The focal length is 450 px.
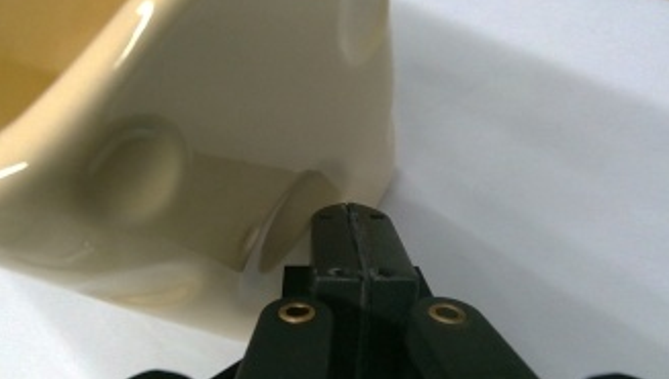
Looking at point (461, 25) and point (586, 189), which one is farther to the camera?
point (461, 25)

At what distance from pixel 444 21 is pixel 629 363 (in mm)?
120

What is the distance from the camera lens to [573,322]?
120mm

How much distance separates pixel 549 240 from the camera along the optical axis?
129 mm

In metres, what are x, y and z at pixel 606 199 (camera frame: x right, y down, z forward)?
(0.076, 0.003, 0.131)

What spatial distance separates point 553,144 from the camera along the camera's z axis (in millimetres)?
140

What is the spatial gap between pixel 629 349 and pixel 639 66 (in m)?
0.09

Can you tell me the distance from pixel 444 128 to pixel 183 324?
104 mm

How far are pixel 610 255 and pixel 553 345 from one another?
1.16 inches

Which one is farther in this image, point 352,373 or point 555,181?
point 555,181

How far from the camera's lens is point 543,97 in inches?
5.78

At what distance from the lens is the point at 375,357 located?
0.255ft

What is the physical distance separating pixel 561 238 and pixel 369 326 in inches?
3.06

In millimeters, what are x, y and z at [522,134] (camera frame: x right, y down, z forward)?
(58, -17, 143)

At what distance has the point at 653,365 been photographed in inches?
4.45

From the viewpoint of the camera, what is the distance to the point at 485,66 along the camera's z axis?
0.15 metres

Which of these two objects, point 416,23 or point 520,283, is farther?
point 416,23

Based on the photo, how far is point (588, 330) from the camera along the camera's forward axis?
0.12 meters

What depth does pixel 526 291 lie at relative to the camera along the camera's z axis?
124 millimetres

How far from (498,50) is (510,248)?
2.73 inches

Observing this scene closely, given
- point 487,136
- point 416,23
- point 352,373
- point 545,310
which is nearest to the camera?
point 352,373

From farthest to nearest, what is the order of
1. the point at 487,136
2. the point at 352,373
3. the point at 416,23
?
1. the point at 416,23
2. the point at 487,136
3. the point at 352,373

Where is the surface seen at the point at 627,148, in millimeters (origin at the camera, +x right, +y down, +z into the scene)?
(85, -12, 136)
